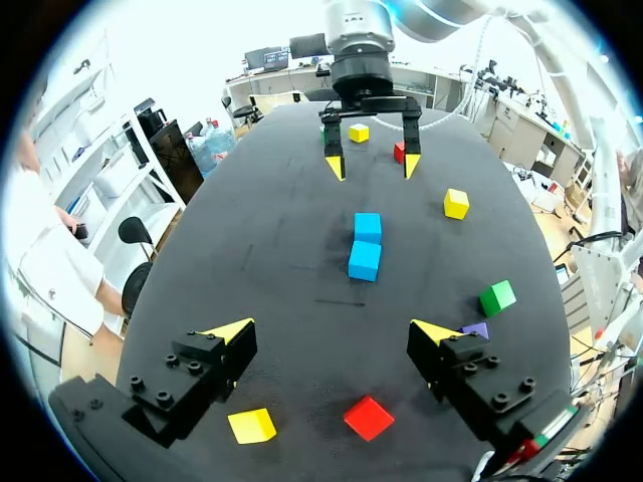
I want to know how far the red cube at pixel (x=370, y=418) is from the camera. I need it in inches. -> 5.0 inches
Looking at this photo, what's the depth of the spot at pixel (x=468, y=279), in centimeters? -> 21.9 centimeters
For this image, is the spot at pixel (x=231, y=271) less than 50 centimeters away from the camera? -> yes
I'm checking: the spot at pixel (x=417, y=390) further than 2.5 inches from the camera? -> yes
